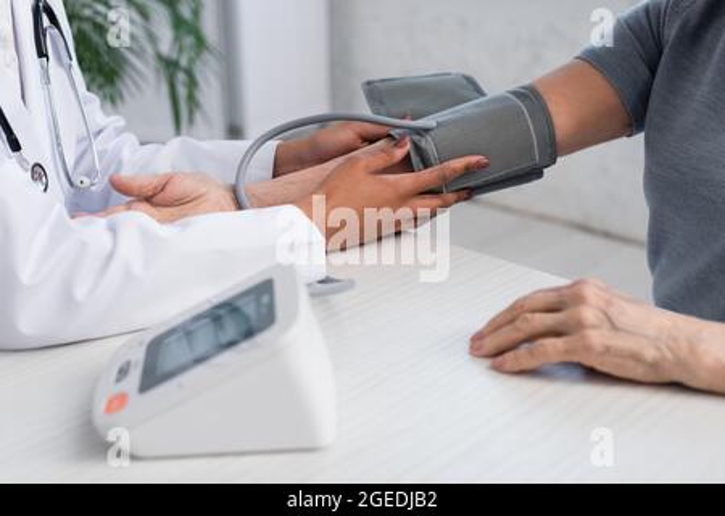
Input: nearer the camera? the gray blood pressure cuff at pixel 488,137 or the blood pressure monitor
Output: The blood pressure monitor
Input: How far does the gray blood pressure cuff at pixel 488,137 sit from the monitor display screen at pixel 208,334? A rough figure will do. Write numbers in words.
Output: Thirty-five centimetres
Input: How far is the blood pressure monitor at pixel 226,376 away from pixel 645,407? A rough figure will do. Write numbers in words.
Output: Twenty-six centimetres
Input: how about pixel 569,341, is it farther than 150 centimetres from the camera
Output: Nope
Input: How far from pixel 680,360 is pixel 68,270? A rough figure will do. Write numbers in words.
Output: Forty-one centimetres
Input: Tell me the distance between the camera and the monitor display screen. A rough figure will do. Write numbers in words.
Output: Eighty-five centimetres
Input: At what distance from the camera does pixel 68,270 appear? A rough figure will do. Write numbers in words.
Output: Ninety-four centimetres
